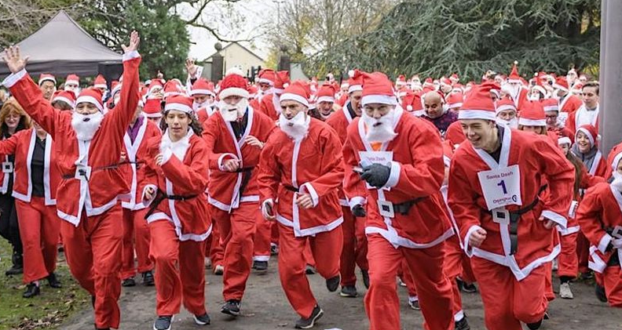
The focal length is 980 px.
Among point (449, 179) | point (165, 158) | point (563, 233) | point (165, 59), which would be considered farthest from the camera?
point (165, 59)

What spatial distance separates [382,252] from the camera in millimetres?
6747

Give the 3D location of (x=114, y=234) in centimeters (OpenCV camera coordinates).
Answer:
(-161, 57, 793)

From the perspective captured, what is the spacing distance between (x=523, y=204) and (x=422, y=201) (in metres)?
0.71

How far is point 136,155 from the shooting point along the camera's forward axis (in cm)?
891

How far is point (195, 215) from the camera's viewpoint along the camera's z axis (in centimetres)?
824

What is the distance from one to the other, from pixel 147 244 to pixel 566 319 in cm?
447

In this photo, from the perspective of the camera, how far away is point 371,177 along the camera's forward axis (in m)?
6.10

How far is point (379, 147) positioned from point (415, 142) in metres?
0.29

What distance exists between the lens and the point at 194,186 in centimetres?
798

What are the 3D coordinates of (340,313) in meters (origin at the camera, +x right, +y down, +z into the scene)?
(0.27, 1.38, 9.08)

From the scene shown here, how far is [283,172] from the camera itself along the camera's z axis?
29.2ft

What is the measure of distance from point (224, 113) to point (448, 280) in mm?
3435

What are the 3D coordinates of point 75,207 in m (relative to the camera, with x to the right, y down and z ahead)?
(-1.93, 0.35, 7.92)

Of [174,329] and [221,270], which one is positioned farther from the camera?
[221,270]

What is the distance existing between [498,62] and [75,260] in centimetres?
2221

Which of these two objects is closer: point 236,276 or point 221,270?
point 236,276

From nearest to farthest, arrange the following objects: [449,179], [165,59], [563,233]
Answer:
[449,179] < [563,233] < [165,59]

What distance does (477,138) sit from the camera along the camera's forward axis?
631 cm

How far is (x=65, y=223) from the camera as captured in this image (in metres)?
7.98

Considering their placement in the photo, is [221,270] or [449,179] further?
[221,270]

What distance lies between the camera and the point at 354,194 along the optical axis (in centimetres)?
741

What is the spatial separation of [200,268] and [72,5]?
959 inches
